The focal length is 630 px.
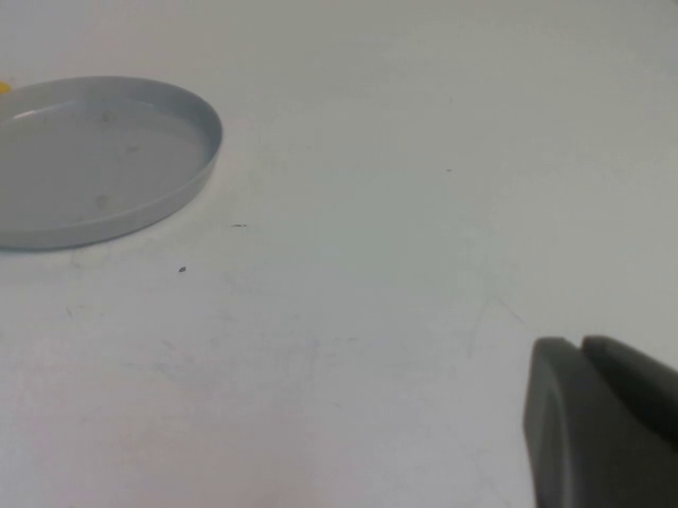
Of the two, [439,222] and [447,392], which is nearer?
[447,392]

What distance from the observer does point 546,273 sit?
36.7 centimetres

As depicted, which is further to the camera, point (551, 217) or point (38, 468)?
point (551, 217)

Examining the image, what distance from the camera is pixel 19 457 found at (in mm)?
263

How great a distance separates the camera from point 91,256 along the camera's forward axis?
0.36 metres

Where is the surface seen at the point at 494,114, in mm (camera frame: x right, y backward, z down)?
(130, -508, -116)

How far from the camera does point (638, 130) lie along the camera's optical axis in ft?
1.64

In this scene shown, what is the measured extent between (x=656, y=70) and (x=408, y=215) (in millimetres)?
343

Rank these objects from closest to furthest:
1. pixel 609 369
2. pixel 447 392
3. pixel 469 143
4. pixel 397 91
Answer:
pixel 609 369
pixel 447 392
pixel 469 143
pixel 397 91

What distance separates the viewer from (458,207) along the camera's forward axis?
1.351 feet

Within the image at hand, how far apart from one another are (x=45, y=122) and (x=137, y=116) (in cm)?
6.4

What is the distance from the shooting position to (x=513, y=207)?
0.41 m

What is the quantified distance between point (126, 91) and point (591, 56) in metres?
0.42

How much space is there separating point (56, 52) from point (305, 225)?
31.0 cm

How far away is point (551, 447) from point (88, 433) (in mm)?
238

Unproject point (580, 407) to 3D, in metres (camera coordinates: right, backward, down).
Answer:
(0.035, -0.089, 0.020)

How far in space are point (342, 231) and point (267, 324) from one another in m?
0.09

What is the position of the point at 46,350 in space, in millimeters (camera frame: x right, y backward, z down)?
(-134, -305, 43)

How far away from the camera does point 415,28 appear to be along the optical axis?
63.4 cm

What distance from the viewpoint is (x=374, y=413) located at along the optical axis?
0.29 metres

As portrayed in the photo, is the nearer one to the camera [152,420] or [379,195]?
[152,420]

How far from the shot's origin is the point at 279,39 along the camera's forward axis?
594mm

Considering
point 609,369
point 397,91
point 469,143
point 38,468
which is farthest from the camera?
point 397,91
